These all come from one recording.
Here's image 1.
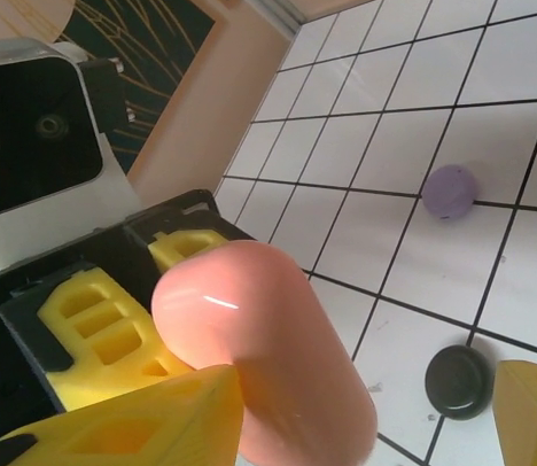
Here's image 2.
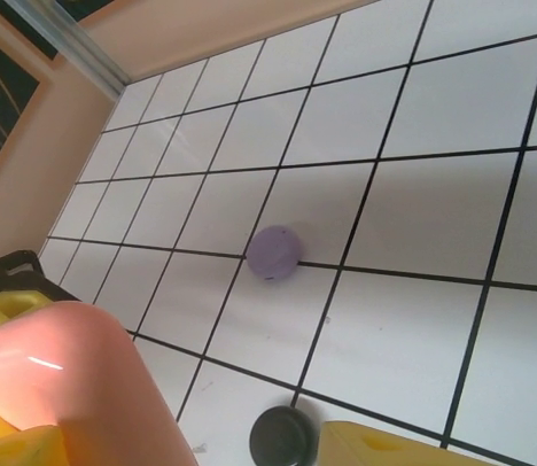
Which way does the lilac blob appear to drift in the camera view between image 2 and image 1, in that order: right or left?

Right.

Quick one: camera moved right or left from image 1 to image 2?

Right.

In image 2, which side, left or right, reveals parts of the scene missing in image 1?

Right.

